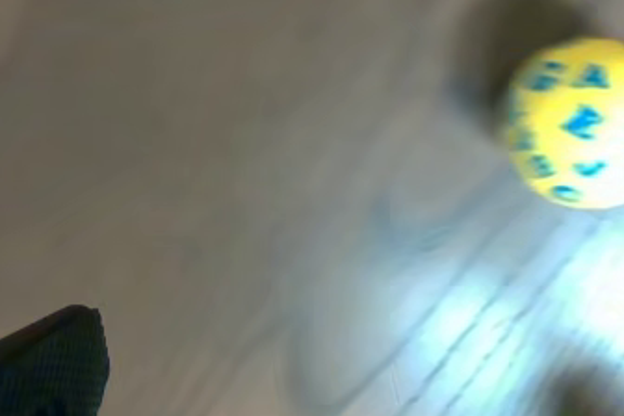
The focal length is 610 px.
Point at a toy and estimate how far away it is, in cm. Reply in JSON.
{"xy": [595, 119], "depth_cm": 20.7}
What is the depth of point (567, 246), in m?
0.279
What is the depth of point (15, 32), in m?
0.268
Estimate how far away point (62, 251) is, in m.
0.287
